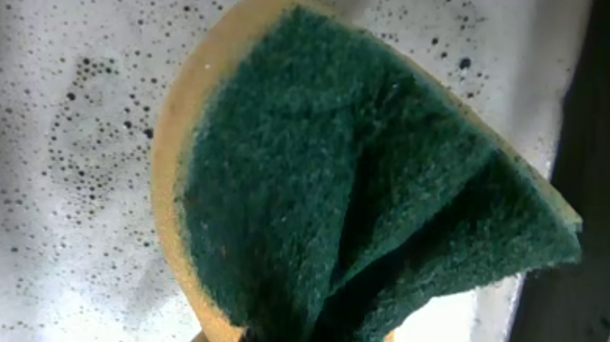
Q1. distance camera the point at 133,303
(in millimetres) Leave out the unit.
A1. 147

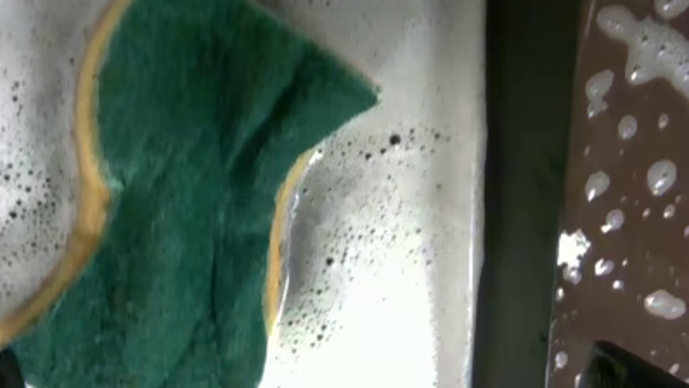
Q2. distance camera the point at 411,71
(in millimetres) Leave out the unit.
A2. 171

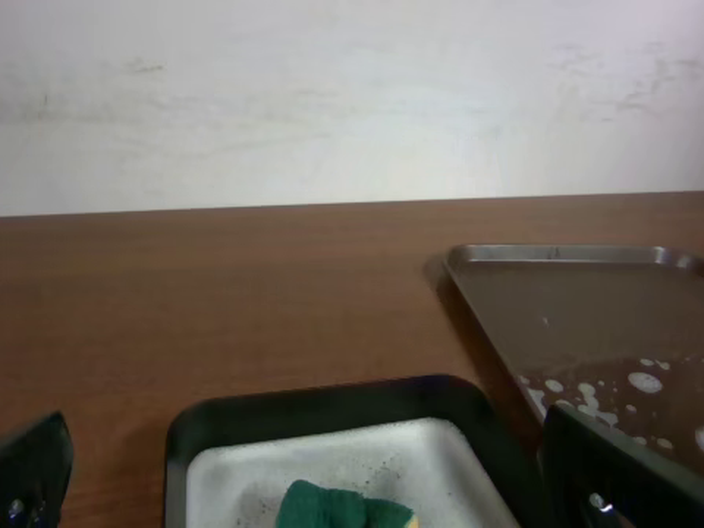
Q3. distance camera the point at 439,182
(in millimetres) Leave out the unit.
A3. 678

